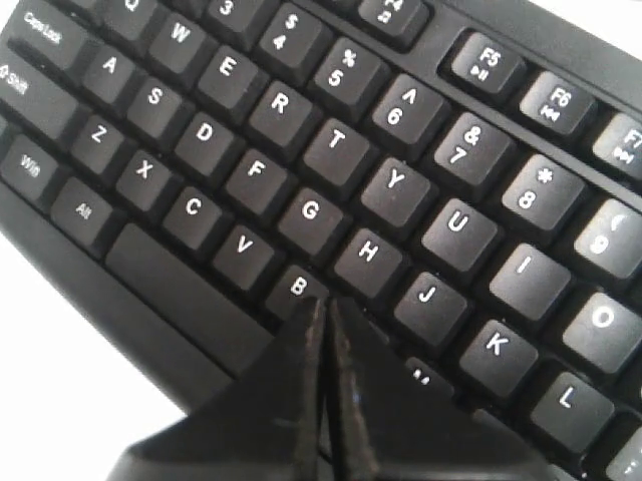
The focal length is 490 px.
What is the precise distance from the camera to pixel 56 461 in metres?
0.165

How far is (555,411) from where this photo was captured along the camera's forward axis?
114 millimetres

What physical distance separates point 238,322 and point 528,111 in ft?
0.301

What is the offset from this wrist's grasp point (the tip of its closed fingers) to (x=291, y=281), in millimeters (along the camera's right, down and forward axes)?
(-9, -17, 12)

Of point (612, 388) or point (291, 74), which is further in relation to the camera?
point (291, 74)

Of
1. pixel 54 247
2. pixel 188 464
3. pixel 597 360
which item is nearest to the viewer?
pixel 188 464

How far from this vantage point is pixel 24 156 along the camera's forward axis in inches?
6.16

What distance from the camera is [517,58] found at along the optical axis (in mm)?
121

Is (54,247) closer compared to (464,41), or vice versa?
(464,41)

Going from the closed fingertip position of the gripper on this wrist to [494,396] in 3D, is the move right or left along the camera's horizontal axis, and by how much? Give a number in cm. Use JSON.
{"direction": "right", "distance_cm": 4.0}

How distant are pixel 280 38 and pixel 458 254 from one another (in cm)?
7.5

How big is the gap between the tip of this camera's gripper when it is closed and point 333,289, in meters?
0.019

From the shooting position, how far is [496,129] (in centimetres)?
12.1

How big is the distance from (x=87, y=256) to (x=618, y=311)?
0.473 feet

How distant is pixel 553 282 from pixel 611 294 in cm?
1.3

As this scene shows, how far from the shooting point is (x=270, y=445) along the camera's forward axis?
2.20 inches

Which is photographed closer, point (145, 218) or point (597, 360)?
point (597, 360)

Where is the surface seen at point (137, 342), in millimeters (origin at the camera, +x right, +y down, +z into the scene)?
(-55, 37, 149)

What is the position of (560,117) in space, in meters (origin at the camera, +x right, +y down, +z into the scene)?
(0.056, -0.024, 0.117)

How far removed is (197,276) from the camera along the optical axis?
0.140 meters

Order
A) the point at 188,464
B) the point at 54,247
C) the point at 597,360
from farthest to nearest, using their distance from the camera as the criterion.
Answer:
the point at 54,247 → the point at 597,360 → the point at 188,464

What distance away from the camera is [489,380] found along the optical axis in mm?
118

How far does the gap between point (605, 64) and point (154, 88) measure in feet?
0.390

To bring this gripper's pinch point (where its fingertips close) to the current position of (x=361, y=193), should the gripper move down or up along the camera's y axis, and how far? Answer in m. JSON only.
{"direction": "up", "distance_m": 0.040}

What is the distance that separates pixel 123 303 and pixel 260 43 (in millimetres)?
86

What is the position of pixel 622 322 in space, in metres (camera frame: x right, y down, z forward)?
(0.068, 0.023, 0.112)

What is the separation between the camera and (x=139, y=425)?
0.159 m
